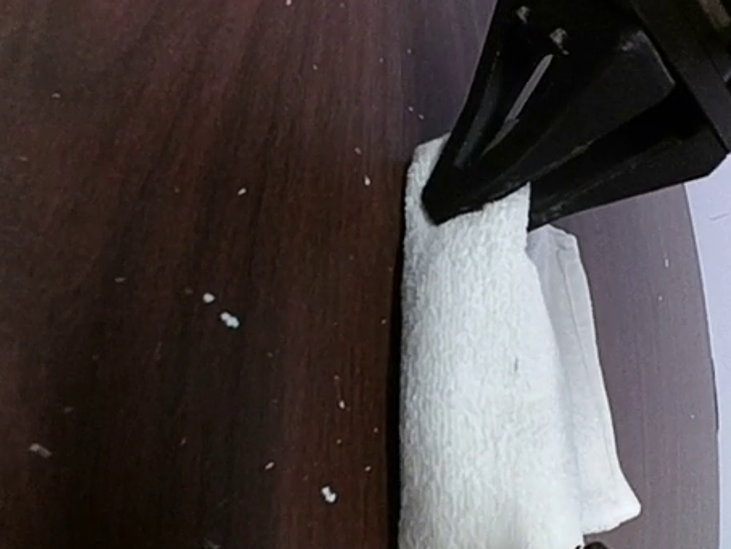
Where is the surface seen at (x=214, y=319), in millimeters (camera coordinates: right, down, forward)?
(-34, 10, 119)

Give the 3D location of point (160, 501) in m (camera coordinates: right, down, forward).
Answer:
(-0.042, 0.046, 0.100)

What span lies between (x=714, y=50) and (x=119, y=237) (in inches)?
5.39

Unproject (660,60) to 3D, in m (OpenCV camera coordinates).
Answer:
(0.064, -0.047, 0.101)

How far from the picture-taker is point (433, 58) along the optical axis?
0.685 feet

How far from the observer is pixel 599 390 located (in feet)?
0.719

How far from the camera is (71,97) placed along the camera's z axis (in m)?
0.103

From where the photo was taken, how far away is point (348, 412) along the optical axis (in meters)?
0.140

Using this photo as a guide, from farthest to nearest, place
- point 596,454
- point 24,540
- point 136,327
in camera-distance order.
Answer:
1. point 596,454
2. point 136,327
3. point 24,540

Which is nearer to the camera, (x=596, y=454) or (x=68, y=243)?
(x=68, y=243)

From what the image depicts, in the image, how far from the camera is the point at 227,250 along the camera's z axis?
0.125m

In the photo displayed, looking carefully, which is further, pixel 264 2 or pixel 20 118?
pixel 264 2

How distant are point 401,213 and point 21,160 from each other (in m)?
0.113

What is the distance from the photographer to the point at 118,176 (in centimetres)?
10.9

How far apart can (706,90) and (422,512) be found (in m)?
0.122

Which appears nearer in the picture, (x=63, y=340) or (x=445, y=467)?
(x=63, y=340)

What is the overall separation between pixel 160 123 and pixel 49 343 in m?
0.056

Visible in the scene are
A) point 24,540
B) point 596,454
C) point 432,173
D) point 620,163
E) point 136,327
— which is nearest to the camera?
point 24,540

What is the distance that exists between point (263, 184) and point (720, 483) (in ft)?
1.933

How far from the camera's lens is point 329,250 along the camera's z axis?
0.485 feet

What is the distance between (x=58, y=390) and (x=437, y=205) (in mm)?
109

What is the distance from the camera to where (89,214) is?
102 millimetres

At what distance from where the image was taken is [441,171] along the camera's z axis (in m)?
0.156
